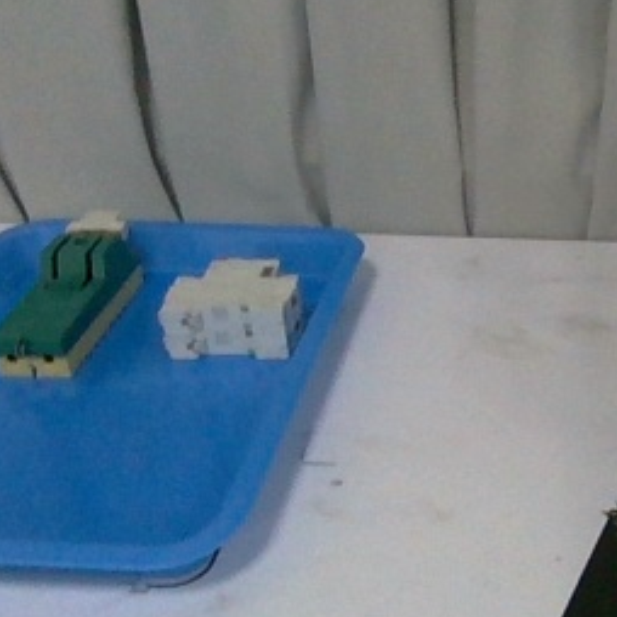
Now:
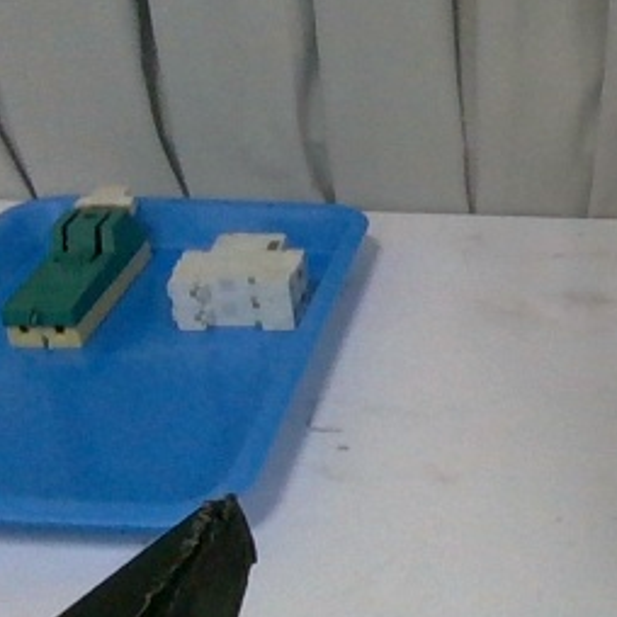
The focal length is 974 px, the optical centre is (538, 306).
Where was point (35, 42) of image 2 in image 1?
[26, 65]
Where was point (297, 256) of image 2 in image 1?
[291, 282]
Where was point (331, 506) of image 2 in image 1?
[324, 544]
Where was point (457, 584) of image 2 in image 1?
out of view
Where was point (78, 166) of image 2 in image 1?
[71, 188]
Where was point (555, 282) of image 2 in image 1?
[553, 308]
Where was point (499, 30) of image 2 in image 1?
[496, 53]
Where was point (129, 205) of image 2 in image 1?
[121, 230]
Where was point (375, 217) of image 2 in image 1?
[371, 241]
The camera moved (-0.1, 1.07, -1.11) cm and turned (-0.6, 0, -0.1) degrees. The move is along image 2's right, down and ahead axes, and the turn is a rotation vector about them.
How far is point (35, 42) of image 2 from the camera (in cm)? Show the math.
Same point in image 1: (26, 65)
Lens distortion: small
Corrected for the turn = (26, 65) rotated by (0.6, 0, 0.1) degrees = (25, 53)
Disparity in y = 53 − 42 = 11 px
Pixels from centre = 53 − 306 = -253 px
Depth = (focal length × move down − pixels from centre × move ahead) / disparity = (974 × 1.07 − (-253) × (-1.11)) / 11 = (1042.18 − 280.83) / 11 = 761.35 / 11 = 69.2 cm
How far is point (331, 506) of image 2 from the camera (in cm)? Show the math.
Same point in image 1: (324, 544)
Lens distortion: small
Corrected for the turn = (324, 544) rotated by (0.6, 0, 0.1) degrees = (324, 533)
Disparity in y = 533 − 506 = 27 px
Pixels from centre = 533 − 306 = 227 px
Depth = (focal length × move down − pixels from centre × move ahead) / disparity = (974 × 1.07 − 227 × (-1.11)) / 27 = (1042.18 − (-251.97)) / 27 = 1294.15 / 27 = 47.9 cm
